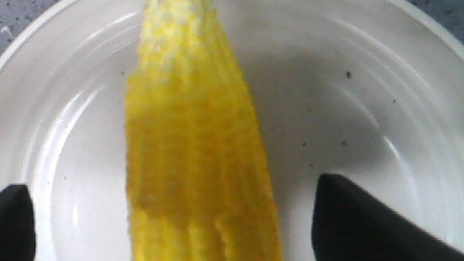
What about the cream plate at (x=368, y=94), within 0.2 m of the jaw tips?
yes
